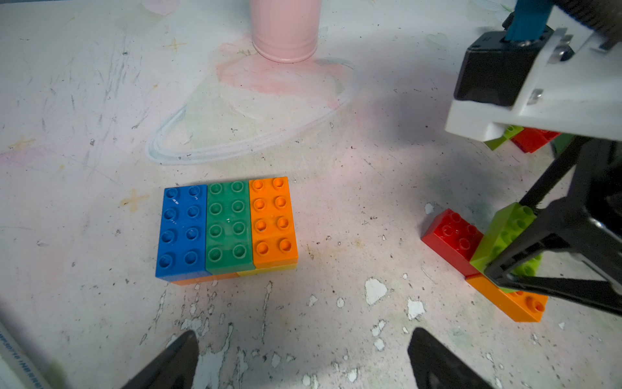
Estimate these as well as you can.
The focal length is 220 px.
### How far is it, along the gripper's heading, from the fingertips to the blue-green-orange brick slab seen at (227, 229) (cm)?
7.3 cm

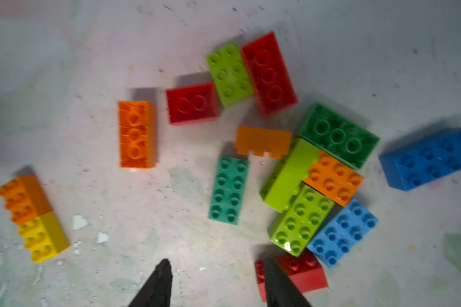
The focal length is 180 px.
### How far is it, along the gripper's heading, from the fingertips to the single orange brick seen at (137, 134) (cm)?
12.8 cm

